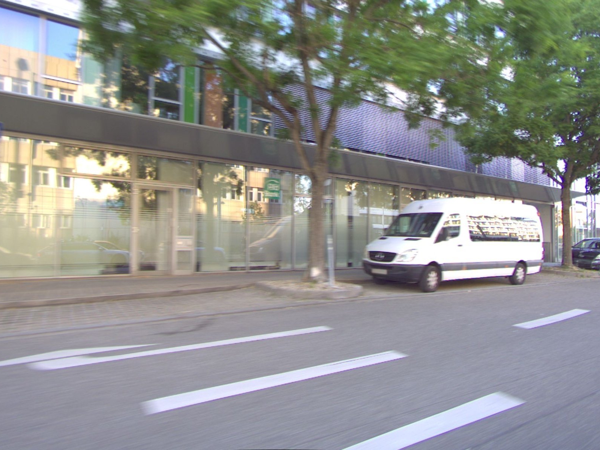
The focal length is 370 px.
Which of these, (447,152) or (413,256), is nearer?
(413,256)

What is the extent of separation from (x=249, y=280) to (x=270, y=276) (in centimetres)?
103

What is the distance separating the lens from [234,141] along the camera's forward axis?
36.0 feet

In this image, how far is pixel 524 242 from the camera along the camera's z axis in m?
12.6

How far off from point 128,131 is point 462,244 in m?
9.70

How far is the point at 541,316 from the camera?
22.8 ft

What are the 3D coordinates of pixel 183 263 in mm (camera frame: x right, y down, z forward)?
(-3697, 1161, 11511)

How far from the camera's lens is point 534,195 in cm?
2234

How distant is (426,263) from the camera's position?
32.6ft

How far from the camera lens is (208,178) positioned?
12094 millimetres

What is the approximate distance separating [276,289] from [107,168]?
25.7ft

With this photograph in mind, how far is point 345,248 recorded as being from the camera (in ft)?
49.9

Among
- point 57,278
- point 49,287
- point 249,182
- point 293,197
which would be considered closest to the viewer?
point 49,287

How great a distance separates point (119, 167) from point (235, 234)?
442 centimetres

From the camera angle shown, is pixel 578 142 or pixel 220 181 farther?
pixel 578 142

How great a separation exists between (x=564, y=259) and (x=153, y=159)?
16879mm

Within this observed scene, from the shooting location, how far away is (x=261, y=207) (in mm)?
19039

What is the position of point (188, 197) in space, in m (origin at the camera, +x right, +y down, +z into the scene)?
(-3.58, -0.86, 11.65)

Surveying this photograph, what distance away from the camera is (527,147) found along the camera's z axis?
12.8 metres

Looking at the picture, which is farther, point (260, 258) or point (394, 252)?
point (260, 258)

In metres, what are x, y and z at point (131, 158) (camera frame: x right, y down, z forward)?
(-4.87, -1.84, 10.43)

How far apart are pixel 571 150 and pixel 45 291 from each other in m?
20.1

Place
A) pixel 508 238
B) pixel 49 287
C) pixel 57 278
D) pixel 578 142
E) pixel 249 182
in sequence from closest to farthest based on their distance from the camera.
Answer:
pixel 49 287 → pixel 57 278 → pixel 508 238 → pixel 249 182 → pixel 578 142
